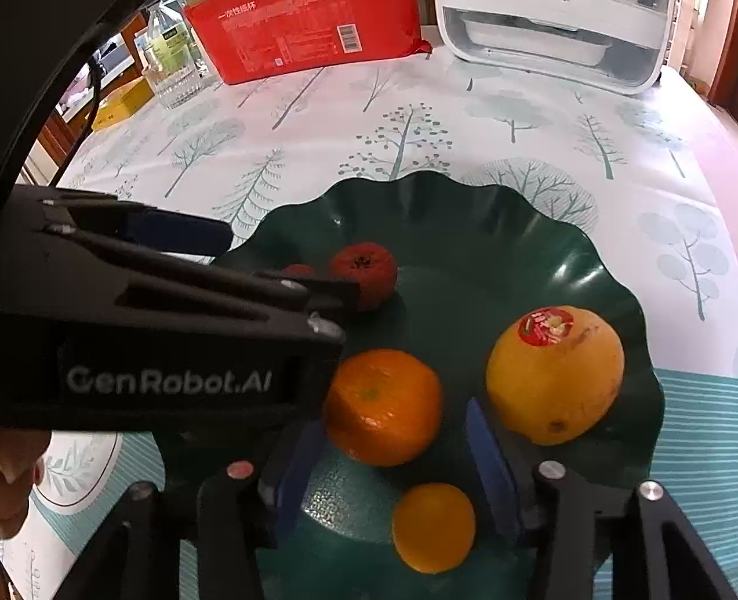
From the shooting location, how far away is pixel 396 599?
0.343 ft

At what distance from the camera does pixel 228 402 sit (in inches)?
2.62

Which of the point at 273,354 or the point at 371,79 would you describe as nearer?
the point at 273,354

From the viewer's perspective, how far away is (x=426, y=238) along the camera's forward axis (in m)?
0.189

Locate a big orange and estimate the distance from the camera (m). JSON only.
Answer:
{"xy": [385, 405], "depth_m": 0.118}

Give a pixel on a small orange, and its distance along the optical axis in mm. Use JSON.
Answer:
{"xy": [433, 527], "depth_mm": 103}

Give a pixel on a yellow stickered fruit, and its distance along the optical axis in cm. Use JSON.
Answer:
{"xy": [556, 373], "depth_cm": 10.0}

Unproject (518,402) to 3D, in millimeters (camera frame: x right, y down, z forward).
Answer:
(50, 35, 109)

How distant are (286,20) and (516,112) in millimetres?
288

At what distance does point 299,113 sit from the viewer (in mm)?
319

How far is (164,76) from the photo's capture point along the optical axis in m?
0.402

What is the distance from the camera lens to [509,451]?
0.081 m

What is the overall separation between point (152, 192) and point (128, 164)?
0.136 m

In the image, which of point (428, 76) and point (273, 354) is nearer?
point (273, 354)

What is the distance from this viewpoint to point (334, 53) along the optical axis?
0.359m

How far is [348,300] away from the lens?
0.129 metres

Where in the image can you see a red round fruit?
[364, 274]

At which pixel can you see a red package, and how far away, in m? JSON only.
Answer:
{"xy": [311, 26], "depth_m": 0.323}

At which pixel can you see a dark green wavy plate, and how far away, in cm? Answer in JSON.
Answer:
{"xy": [595, 270], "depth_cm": 14.6}

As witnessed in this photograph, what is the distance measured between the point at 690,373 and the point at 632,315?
63 mm

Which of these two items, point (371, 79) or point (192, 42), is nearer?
point (371, 79)

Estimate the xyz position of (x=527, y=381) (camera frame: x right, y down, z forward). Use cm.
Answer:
(5.2, 2.7, 10.6)

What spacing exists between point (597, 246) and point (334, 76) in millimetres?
342
